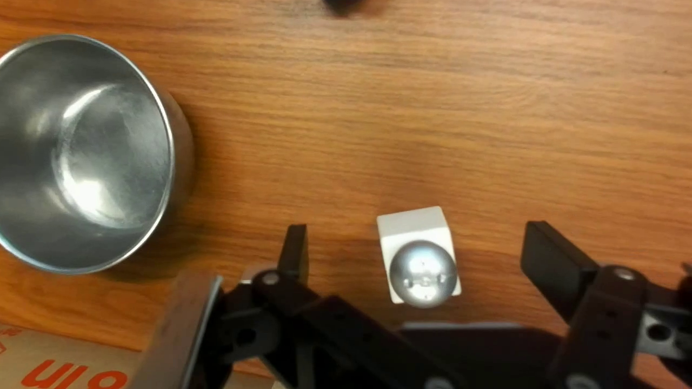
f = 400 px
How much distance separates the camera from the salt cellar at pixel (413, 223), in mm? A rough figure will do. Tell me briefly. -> Estimated at 190 mm.
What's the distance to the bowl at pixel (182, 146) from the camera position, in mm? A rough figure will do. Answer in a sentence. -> I'd say 202 mm.
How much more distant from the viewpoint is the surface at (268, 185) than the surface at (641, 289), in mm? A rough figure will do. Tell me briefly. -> 125 mm more distance.
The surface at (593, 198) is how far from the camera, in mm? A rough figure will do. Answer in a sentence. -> I'd say 212 mm.
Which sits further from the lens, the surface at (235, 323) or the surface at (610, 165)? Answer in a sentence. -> That would be the surface at (610, 165).
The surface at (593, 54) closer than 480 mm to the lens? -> yep
